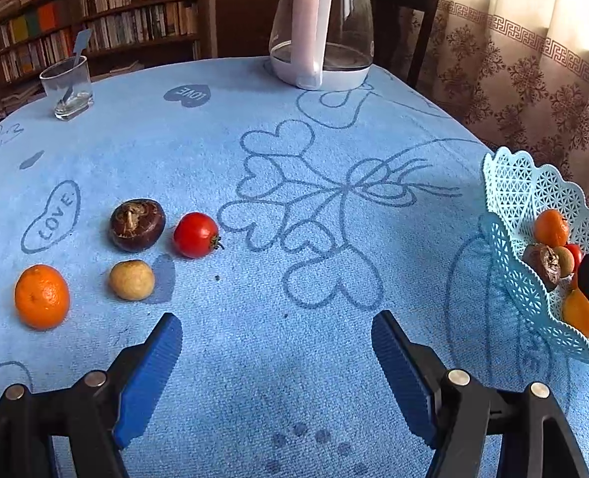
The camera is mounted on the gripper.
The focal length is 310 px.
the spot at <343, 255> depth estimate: 202 mm
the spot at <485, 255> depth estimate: 213 mm
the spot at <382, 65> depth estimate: 1115 mm
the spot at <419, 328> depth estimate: 170 mm
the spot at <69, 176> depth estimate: 234 mm
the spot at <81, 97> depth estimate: 321 mm
